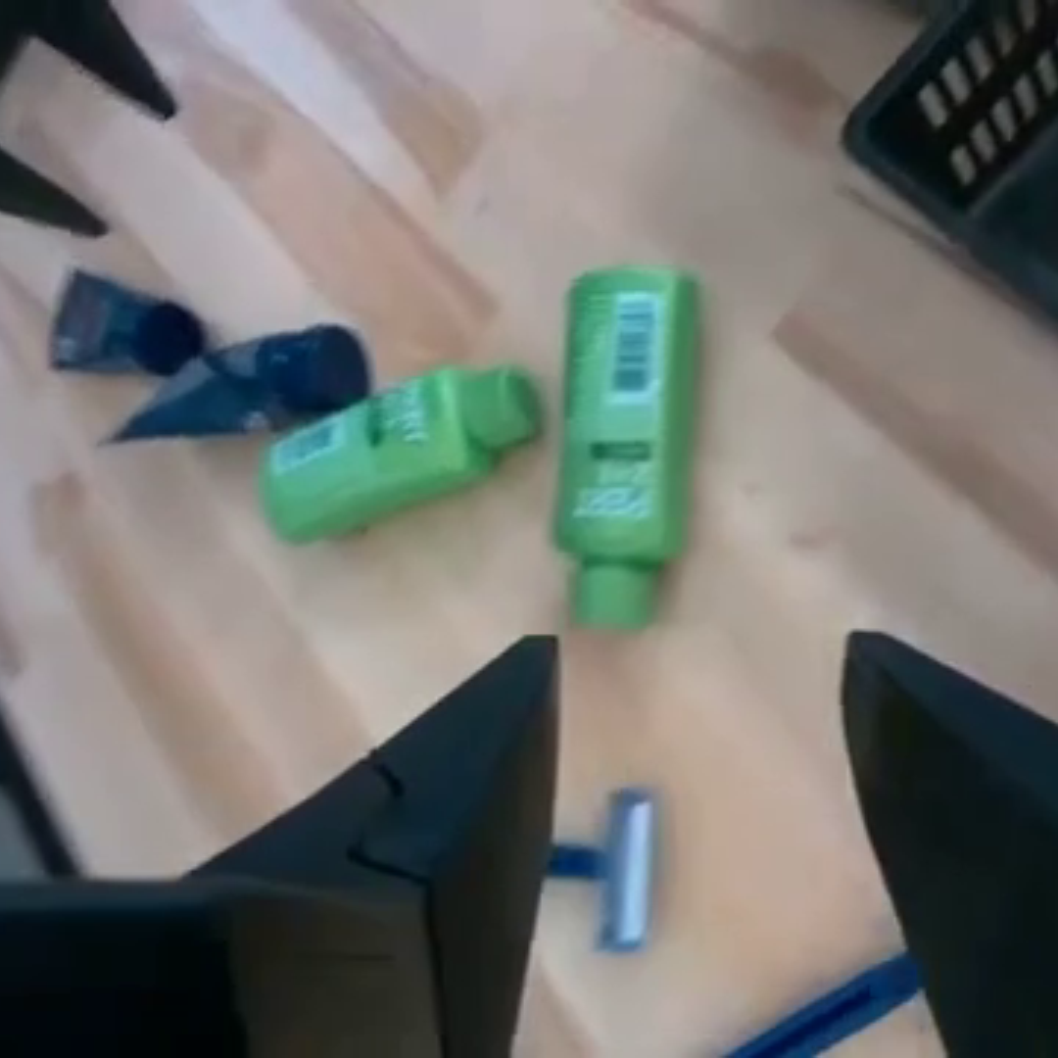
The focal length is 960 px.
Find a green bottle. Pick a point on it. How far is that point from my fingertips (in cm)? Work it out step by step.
Where the fingertips would meet: pixel (723, 688), depth: about 10.9 cm
Green bottle: pixel (415, 442), depth: about 28.7 cm
Ahead = object depth - fingertip depth = 28.7 - 10.9 = 17.8 cm
Right of the fingertips: about -7.5 cm
Down from the fingertips: about -4.3 cm
Distance = sqrt(ahead^2 + right^2 + down^2) = sqrt(17.8^2 + (-7.5)^2 + (-4.3)^2) = 19.8 cm
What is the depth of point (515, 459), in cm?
30.1
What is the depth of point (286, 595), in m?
0.34
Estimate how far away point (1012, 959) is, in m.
0.07
